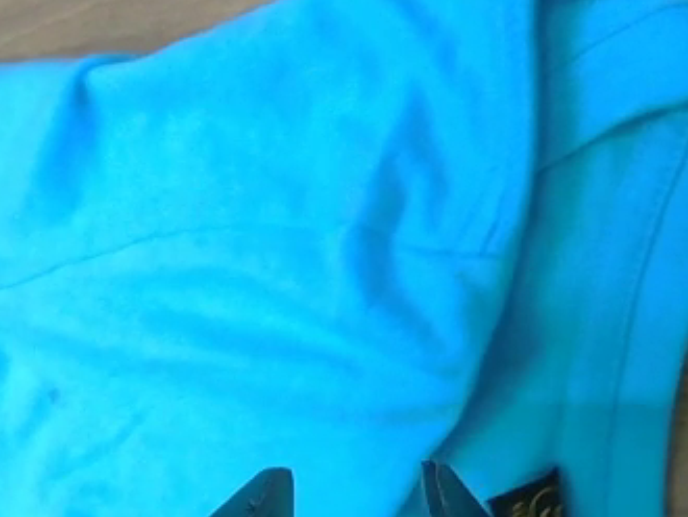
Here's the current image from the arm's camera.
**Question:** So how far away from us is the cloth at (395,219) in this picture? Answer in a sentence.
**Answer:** From the viewpoint of this photo, the cloth is 18 cm away.

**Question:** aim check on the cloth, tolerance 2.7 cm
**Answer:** yes

